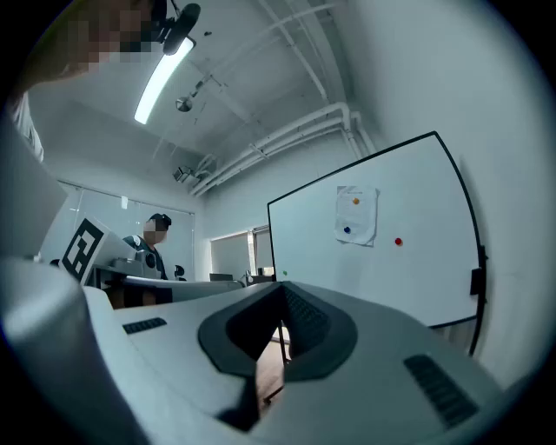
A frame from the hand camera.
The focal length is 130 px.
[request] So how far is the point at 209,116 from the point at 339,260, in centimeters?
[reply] 291.7 cm
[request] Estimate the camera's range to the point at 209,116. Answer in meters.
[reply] 1.861 m
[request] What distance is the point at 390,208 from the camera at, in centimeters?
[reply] 49.8 cm
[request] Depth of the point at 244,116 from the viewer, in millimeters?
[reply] 1920 mm
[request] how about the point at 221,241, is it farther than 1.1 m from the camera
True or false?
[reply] True
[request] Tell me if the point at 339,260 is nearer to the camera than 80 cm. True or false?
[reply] True
